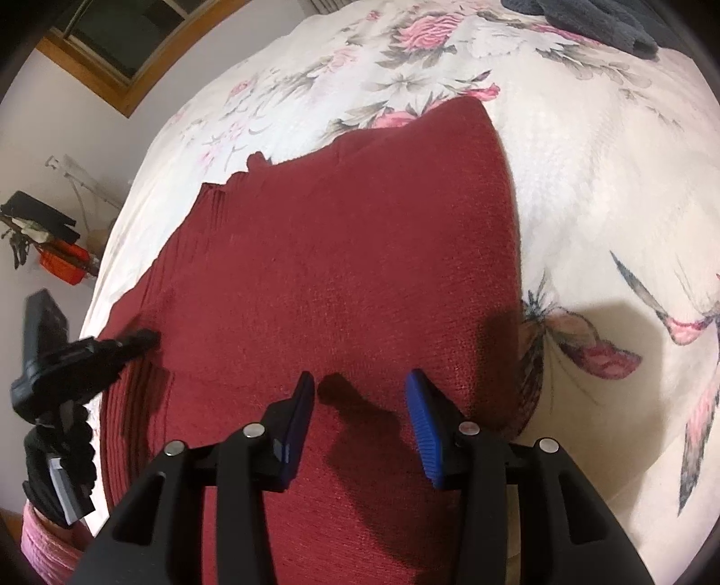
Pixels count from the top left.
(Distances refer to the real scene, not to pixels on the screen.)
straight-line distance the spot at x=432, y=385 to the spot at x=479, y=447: 3 centimeters
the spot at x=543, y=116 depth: 12 centimeters
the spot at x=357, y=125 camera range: 21 centimeters
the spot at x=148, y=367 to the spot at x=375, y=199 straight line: 28 centimeters
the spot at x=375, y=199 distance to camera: 15 centimeters
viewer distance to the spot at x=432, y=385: 10 centimeters
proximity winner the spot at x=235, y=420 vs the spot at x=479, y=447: The spot at x=479, y=447
